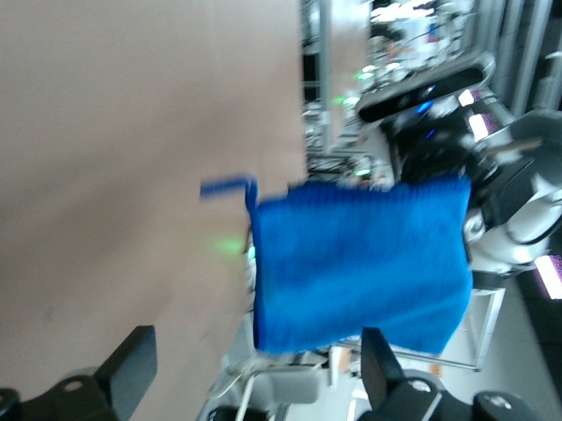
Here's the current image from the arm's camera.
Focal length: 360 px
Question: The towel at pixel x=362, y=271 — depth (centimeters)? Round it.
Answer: Its depth is about 21 cm.

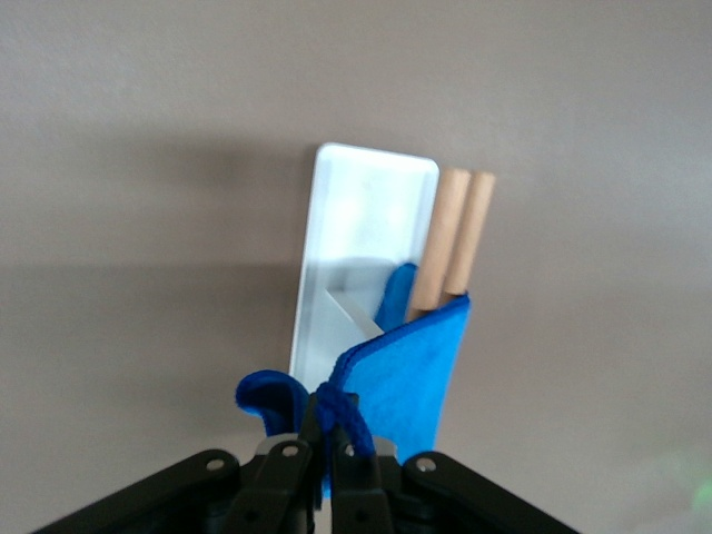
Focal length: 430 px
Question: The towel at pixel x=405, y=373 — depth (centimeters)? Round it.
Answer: Its depth is about 22 cm.

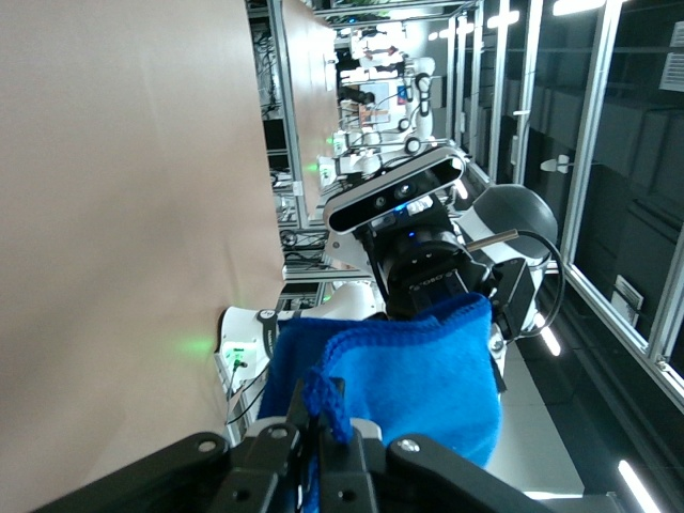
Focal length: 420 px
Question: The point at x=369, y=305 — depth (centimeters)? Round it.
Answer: Its depth is about 101 cm.

